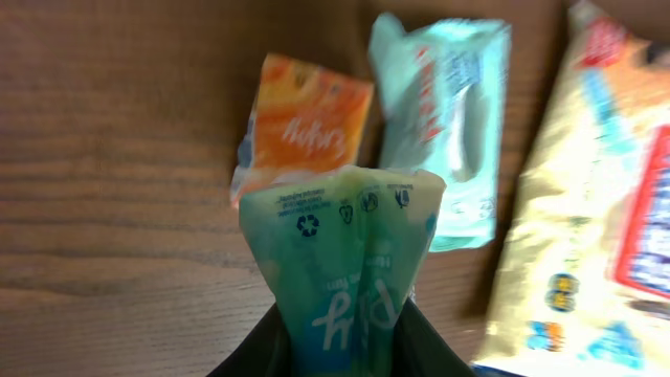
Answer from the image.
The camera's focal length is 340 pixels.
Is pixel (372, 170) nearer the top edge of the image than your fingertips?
Yes.
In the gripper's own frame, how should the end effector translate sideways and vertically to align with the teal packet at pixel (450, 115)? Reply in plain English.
To center the teal packet at pixel (450, 115) on the tool axis, the gripper moves 5.1 cm right and 3.5 cm up.
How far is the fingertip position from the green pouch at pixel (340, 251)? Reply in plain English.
The gap between the jaw tips and the green pouch at pixel (340, 251) is about 3.2 cm.
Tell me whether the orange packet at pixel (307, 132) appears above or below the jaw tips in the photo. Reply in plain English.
The orange packet at pixel (307, 132) appears above the jaw tips in the photo.
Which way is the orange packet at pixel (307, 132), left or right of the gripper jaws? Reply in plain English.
Relative to the end effector, the orange packet at pixel (307, 132) falls on the left.
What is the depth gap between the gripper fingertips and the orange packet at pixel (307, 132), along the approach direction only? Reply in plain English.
Moving straight along its axis, the tool tip reaches the level of the orange packet at pixel (307, 132) after 7.7 cm.
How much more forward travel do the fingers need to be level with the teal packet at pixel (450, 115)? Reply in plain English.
Projected onto the approach axis, the distance from the fingertips to the teal packet at pixel (450, 115) comes to 8.1 cm.
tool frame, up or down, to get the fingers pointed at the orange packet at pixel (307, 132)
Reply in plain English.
In the gripper's own frame, the vertical direction toward the orange packet at pixel (307, 132) is up.
